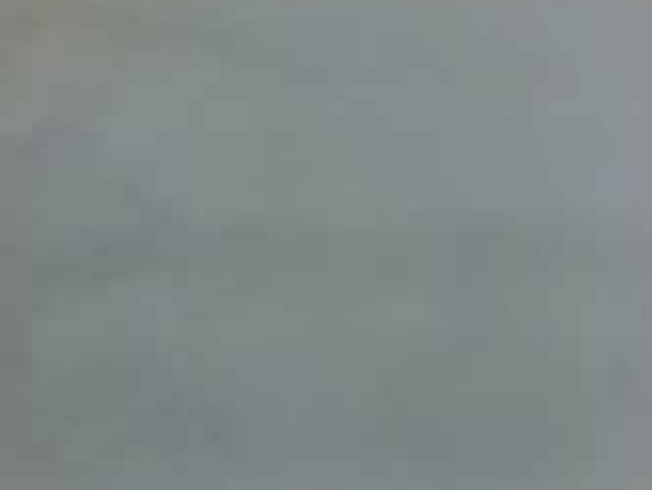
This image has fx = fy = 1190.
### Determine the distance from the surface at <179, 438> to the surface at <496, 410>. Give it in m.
About 0.140 metres.

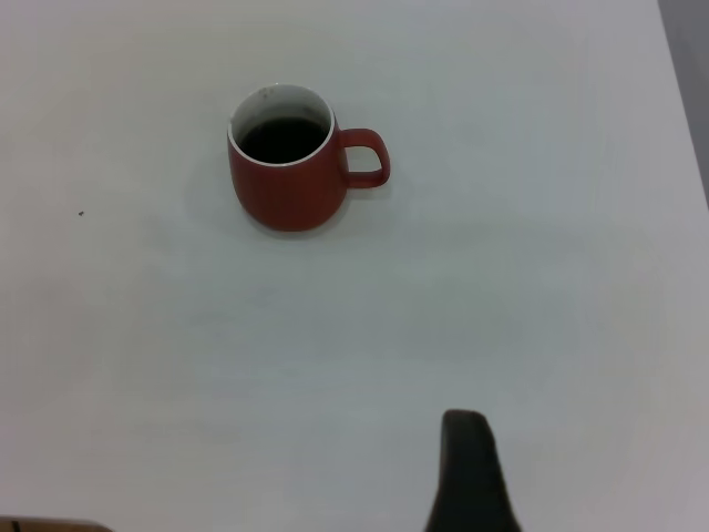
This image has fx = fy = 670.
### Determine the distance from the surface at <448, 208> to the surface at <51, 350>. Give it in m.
About 0.338 metres.

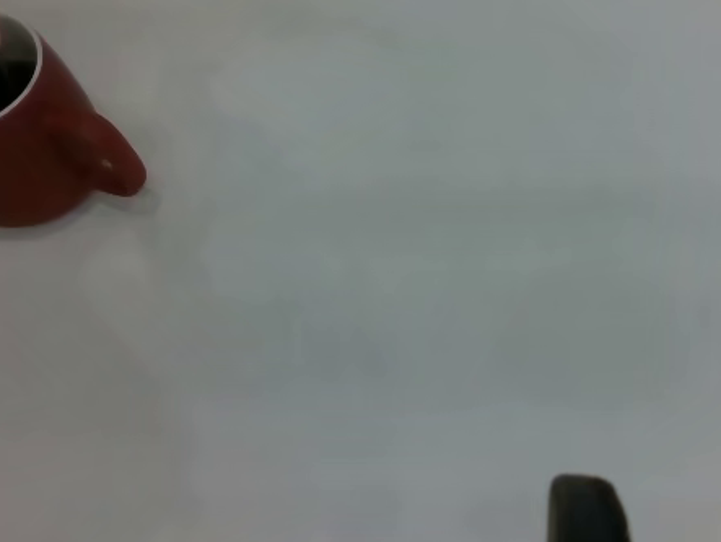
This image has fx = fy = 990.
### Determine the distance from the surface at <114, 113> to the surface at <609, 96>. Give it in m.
About 0.301 metres.

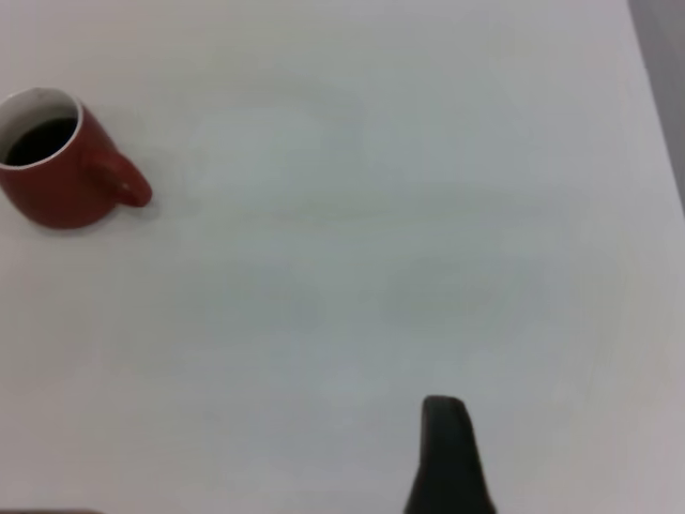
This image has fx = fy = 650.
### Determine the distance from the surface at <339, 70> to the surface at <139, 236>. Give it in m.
About 0.254 metres.

